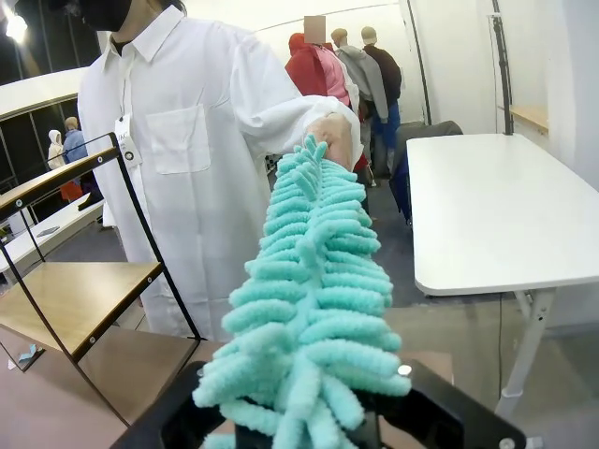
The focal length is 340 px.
How far into the scene is the point at (237, 126), counting from the camera? Tell me briefly.
Answer:
0.62 m or so.
What's the range from the camera to the point at (438, 138)? Tell me briefly.
Answer:
1.40 m, roughly.
Of the two, the point at (167, 92) and the point at (397, 268), which is closest to the camera? Tell me briefly.
Answer:
The point at (167, 92), by the look of it.
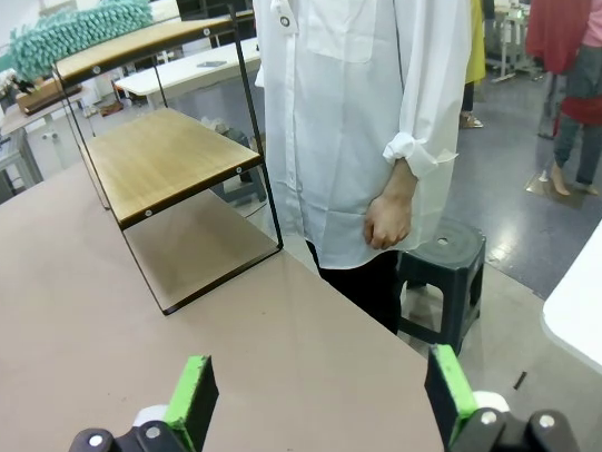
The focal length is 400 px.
How far into the scene is the point at (487, 263), counting from the camera? Tell me briefly.
Answer:
1.73 m or so.
What's the range from the camera to the point at (600, 266)? Tell me briefly.
Answer:
0.48 m, roughly.
Of the two, the point at (33, 355) and the point at (501, 333), which is closest to the camera? Tell me briefly.
Answer:
The point at (33, 355), by the look of it.
